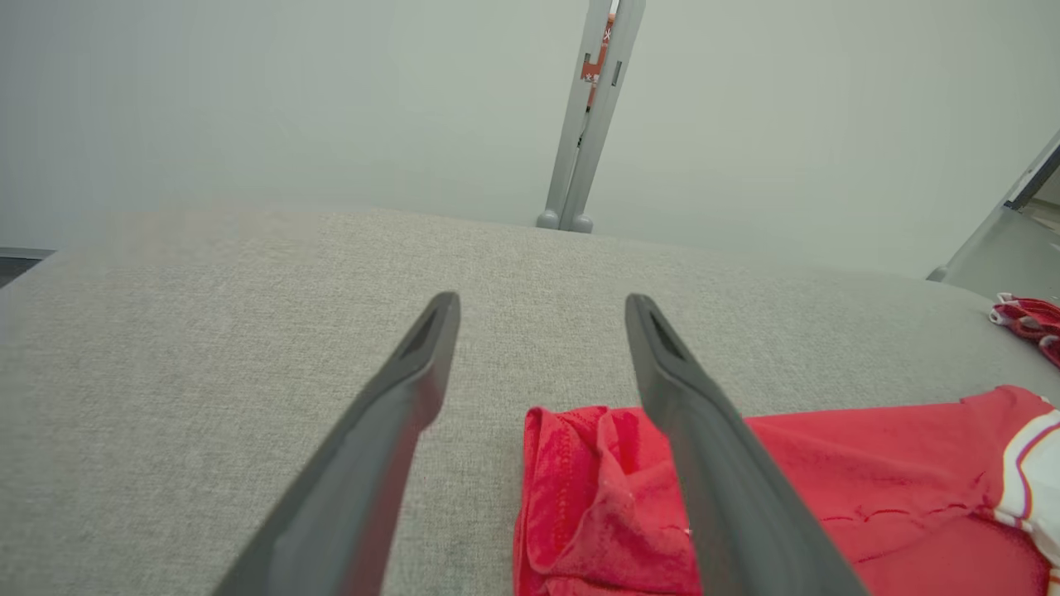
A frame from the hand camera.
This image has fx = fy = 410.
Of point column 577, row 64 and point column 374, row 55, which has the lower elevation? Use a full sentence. The one that's lower is point column 374, row 55.
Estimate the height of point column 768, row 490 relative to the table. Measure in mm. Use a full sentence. Measured up from the table, point column 768, row 490 is at 137 mm.
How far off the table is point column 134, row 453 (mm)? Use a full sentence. Point column 134, row 453 is 0 mm above the table.
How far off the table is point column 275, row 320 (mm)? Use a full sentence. Relative to the table, the height of point column 275, row 320 is 0 mm.
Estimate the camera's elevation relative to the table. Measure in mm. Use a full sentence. The camera is 189 mm above the table.
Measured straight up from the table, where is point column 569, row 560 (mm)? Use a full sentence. Point column 569, row 560 is 23 mm above the table.
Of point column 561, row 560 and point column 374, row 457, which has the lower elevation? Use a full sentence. The one that's lower is point column 561, row 560.
